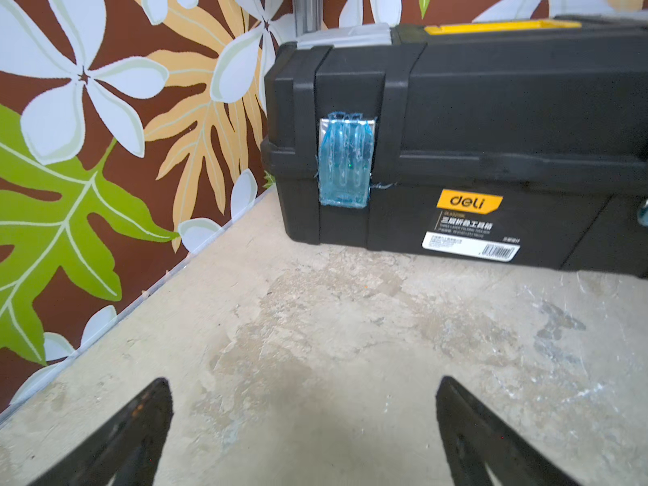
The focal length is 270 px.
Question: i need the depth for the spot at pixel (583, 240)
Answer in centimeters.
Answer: ~25.9 centimeters.

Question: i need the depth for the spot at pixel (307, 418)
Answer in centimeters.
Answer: ~19.3 centimeters.

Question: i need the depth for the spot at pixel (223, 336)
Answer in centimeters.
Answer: ~23.9 centimeters.

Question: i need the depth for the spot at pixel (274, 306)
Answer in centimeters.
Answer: ~26.2 centimeters.

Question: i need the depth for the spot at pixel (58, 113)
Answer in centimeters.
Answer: ~20.6 centimeters.

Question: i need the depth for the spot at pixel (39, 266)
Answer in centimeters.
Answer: ~22.1 centimeters.

